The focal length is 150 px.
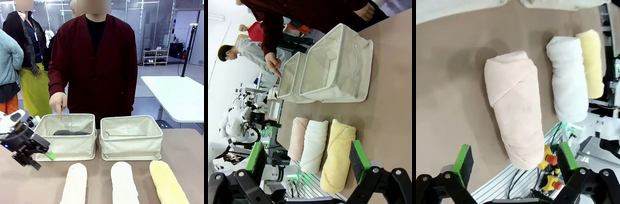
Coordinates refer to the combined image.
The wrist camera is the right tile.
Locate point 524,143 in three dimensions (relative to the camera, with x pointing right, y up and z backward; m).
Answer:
(0.010, -0.068, -0.247)

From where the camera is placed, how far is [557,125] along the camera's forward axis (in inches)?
27.68

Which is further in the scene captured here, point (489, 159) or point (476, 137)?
point (489, 159)

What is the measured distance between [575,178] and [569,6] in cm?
42.7

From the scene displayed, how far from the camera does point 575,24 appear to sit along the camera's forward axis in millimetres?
437

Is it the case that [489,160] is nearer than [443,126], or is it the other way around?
[443,126]

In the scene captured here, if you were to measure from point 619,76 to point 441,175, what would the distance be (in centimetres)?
176.6

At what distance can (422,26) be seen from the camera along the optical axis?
163 millimetres

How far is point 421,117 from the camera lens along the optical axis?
0.183m

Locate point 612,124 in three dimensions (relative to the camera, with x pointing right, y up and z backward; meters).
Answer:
(0.433, -0.098, -0.609)

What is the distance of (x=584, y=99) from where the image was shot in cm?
35.1

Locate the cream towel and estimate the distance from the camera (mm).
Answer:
[515,108], 222 mm

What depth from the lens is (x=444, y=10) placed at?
0.167m

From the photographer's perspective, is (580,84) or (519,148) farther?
(580,84)

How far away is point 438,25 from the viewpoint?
17.9 cm

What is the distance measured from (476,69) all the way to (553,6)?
265 mm

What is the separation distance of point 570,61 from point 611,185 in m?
0.284

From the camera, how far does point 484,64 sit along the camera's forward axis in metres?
0.242
